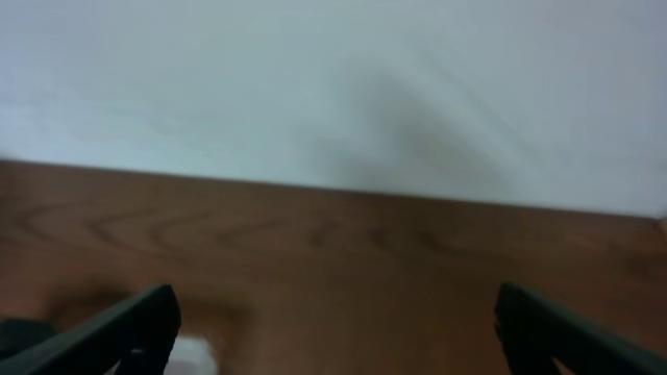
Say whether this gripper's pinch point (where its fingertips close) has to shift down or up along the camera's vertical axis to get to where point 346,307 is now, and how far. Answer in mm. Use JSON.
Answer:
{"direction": "down", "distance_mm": 130}

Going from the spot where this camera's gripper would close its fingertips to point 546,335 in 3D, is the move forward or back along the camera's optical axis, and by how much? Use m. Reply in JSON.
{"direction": "back", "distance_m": 0.021}

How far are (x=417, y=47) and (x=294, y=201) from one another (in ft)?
0.999

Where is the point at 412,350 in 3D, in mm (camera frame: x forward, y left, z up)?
(430, -105, -210)

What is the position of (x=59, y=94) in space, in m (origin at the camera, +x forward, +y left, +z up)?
(0.423, 0.342, 0.116)

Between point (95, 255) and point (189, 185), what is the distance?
163 millimetres

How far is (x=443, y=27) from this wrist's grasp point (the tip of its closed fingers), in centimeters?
30.5

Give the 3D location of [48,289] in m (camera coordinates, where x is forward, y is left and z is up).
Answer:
(0.454, 0.382, -0.140)

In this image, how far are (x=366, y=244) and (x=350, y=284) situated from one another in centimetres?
6.7

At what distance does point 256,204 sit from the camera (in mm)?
541

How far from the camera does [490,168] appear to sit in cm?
48.2

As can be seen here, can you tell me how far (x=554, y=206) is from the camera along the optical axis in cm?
55.2

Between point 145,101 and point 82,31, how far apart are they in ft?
0.312

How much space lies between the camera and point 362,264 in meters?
0.492

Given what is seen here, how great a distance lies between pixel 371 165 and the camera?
19.52 inches

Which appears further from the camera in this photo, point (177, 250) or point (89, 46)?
point (177, 250)

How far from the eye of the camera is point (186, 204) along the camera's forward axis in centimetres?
53.6

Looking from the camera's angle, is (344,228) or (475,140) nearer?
(475,140)

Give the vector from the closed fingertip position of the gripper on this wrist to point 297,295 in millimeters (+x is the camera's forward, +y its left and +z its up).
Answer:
(369, 45, -115)

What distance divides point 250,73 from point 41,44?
0.748 ft

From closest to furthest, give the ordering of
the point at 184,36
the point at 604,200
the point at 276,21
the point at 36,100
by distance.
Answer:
the point at 276,21, the point at 184,36, the point at 36,100, the point at 604,200

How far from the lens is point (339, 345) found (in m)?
0.430

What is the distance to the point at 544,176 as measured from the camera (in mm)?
488

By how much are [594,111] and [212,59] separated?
1.418ft

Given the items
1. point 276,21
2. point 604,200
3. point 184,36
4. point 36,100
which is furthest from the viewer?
point 604,200

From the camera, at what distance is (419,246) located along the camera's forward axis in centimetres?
51.0

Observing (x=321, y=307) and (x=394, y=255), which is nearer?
(x=321, y=307)
